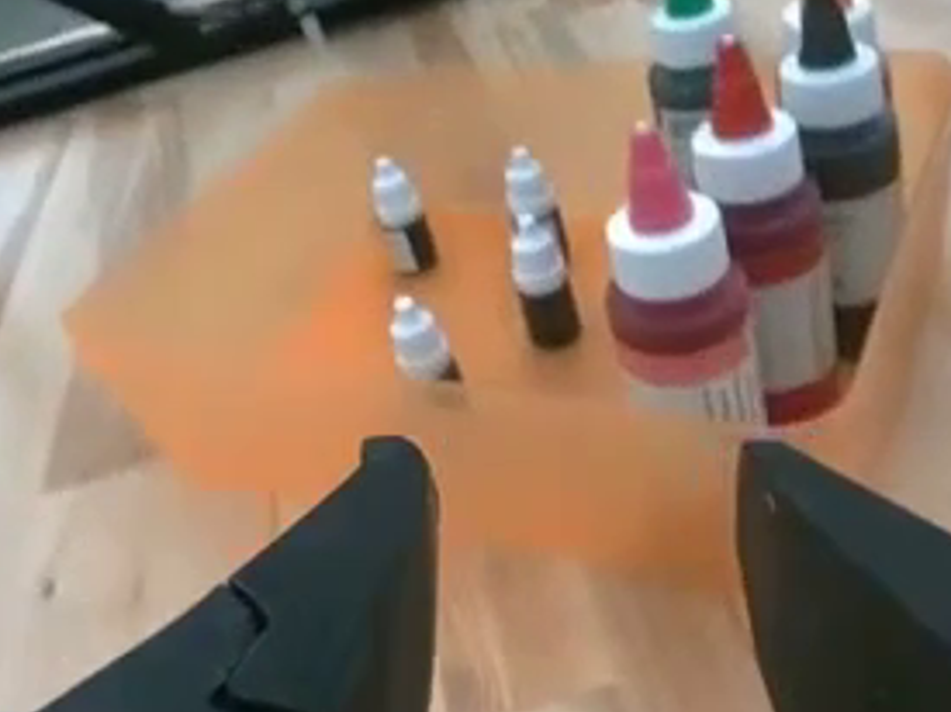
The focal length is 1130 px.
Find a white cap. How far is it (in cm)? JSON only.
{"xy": [420, 336], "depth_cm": 35.0}
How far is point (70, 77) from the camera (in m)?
0.736
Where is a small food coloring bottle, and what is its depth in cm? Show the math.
Pixel: (679, 316)
Edge pixels: (611, 286), (738, 269)
Span in the image = sqrt((738 - 611)**2 + (286 - 269)**2) = 128 px
True span ~ 3.0 cm
Depth = focal length * true span / span in the image = 1130 * 3.0 / 128 = 26.5 cm
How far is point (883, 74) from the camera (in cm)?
32.6
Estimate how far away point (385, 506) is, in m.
0.090
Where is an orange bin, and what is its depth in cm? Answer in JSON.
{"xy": [226, 330], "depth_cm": 41.5}
